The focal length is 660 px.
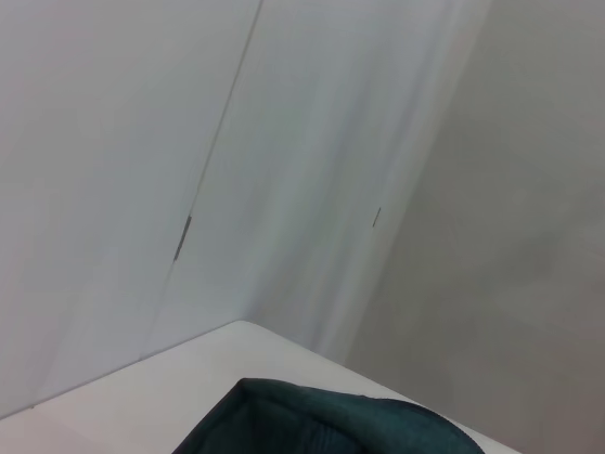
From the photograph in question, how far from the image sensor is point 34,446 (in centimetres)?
43.7

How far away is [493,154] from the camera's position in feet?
4.957

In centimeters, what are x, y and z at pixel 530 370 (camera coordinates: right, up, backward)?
(52.4, -33.0, -153.5)

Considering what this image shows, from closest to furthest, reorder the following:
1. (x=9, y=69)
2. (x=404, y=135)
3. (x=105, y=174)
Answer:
(x=9, y=69) → (x=105, y=174) → (x=404, y=135)

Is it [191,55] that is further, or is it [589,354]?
[589,354]

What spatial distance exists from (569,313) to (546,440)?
11.93 inches

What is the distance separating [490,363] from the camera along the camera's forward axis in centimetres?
155.8

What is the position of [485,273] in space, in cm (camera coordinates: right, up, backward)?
(42.3, -10.8, -154.0)

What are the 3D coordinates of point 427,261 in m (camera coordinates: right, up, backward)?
(0.298, -0.083, -1.574)

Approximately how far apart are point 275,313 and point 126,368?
0.368 metres

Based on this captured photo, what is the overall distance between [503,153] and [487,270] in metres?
0.270

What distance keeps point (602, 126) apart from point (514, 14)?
309 millimetres

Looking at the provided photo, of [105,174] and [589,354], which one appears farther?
[589,354]

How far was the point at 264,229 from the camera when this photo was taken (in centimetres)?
74.5

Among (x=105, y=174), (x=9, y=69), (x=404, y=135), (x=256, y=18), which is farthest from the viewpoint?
(x=404, y=135)

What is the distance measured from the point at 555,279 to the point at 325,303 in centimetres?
61.2

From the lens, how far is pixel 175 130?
0.492 m

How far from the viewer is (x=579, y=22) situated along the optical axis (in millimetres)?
1437

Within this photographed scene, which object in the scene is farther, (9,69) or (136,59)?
(136,59)

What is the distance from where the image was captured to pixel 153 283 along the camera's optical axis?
1.837 feet

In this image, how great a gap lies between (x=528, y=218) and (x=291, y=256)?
818 millimetres

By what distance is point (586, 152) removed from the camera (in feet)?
4.785

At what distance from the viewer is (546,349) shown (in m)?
1.520
